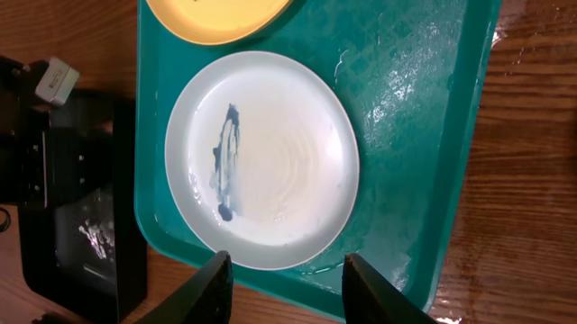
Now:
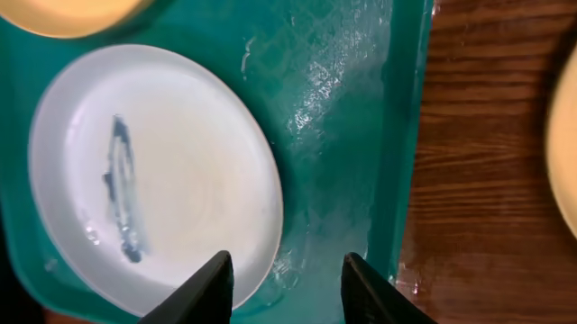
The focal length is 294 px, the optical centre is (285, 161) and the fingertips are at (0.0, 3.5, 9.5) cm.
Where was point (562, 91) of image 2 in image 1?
out of view
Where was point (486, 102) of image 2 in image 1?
[536, 109]
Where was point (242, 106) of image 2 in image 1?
[335, 100]
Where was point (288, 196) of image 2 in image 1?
[363, 175]
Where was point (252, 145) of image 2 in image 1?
[339, 132]
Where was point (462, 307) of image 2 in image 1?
[504, 285]
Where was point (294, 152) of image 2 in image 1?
[369, 140]
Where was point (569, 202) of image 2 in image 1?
out of view
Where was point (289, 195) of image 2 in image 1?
[363, 174]
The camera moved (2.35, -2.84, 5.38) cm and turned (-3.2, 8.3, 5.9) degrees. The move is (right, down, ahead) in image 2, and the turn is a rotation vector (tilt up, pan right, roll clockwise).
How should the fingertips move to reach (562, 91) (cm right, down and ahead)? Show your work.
Same point in image 1: out of view, so can't triangulate
Depth ≈ 13.5 cm
Right of the camera ≈ 12.9 cm
Down from the camera ≈ -3.3 cm
Offset = (right, down, depth) - fingertips = (12.9, -3.3, 13.5) - (0.0, 3.5, 9.5) = (12.9, -6.8, 4.0) cm
Would the fingertips close on that exact spot? no
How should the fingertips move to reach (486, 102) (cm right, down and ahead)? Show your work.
Same point in image 1: (536, 109)
Lens distortion: small
Without the rotation = (536, 109) rotated by (3.2, -8.3, -5.9) degrees = (466, 77)
Parallax in y = 77 - 102 = -25 px
Pixels from centre = 77 - 161 = -84 px
Depth = (focal length * move down - pixels from centre * move ahead) / parallax = (294 * (-2.84) - (-84) * 5.38) / (-25) = (-834.96 - (-451.92)) / (-25) = -383.04 / (-25) = 15.3 cm
Right of the camera = (x - centre x) * depth / focal length = (486 - 285) * 15.3 / 294 = 10.5 cm
Down from the camera = (y - centre y) * depth / focal length = (102 - 161) * 15.3 / 294 = -3.1 cm
Offset = (right, down, depth) - fingertips = (10.5, -3.1, 15.3) - (0.0, 3.5, 9.5) = (10.5, -6.6, 5.8) cm
Would the fingertips close on that exact spot? no
